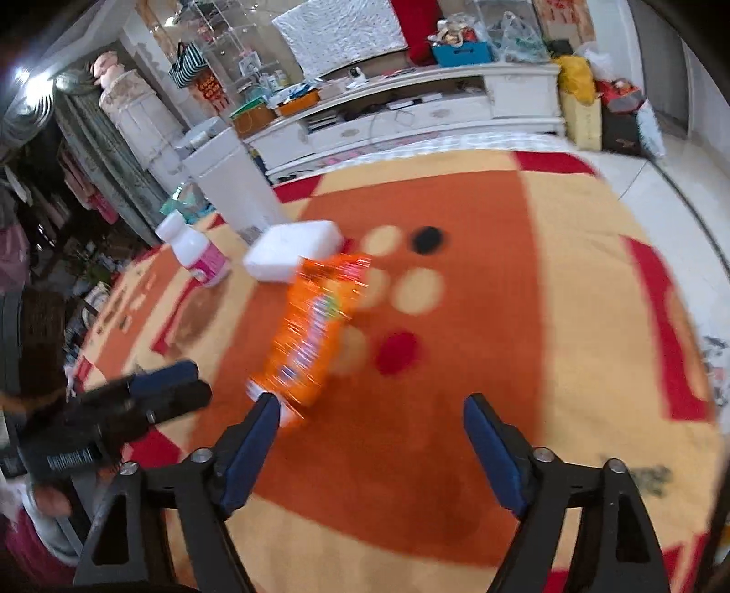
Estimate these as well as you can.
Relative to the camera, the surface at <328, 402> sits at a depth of 171 millimeters.
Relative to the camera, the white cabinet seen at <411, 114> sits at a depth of 1212 millimeters.
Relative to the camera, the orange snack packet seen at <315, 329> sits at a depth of 170 millimeters.
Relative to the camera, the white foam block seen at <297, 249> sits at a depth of 236 millimeters.
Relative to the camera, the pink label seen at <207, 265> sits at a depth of 310 millimeters.
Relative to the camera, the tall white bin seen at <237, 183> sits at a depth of 239 millimeters.
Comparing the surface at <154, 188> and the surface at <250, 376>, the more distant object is the surface at <154, 188>.
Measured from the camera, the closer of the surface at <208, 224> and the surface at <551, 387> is the surface at <551, 387>.
